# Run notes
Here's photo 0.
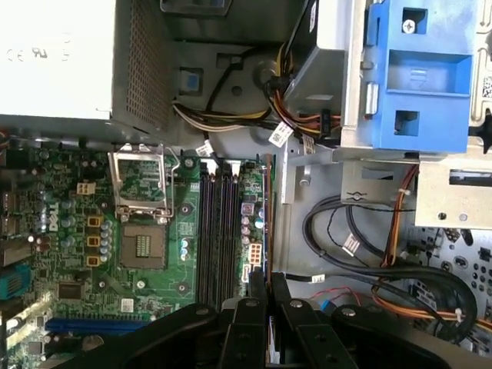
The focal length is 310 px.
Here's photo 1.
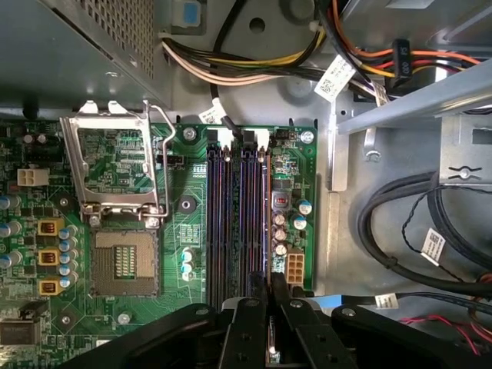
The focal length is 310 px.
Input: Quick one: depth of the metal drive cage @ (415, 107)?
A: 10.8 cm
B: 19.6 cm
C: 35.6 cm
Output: A
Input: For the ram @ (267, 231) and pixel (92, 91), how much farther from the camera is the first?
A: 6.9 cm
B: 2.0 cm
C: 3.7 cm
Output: C
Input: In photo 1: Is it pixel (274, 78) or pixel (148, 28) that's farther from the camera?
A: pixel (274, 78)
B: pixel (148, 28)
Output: A
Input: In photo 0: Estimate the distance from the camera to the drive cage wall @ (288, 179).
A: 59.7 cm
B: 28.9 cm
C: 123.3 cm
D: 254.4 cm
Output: B
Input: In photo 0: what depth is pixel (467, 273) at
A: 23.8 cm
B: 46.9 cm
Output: A
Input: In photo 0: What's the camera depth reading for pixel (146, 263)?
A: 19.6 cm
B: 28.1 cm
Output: B
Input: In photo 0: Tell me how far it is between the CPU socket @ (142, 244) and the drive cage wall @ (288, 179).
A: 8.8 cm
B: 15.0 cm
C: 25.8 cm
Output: B
